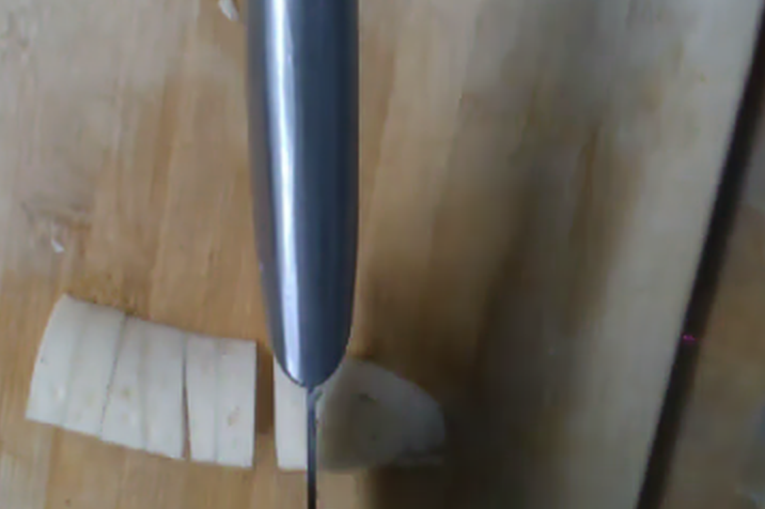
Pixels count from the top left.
how big is the white radish lengthwise
Roughly is fine. Spell it out.
=> Four centimetres.
Looking at the white radish, how wide is it? Roughly is fine. Spell it out.
=> Two centimetres.
Check which of the knife and the white radish is farther from the camera.
=> The white radish.
